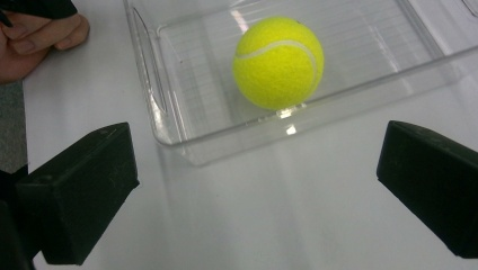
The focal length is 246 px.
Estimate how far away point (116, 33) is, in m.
0.257
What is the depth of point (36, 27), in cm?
20.3
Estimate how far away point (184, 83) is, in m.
0.233
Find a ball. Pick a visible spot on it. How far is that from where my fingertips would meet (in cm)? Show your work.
Where the fingertips would meet: at (257, 149), depth ≈ 11.2 cm
Ball: at (277, 62), depth ≈ 16.5 cm
Ahead = object depth - fingertip depth = 16.5 - 11.2 = 5.3 cm
Right of the fingertips ≈ 1.8 cm
Down from the fingertips ≈ -5.5 cm
Total distance = √(ahead² + right² + down²) = √(5.3² + 1.8² + (-5.5)²) = 7.8 cm
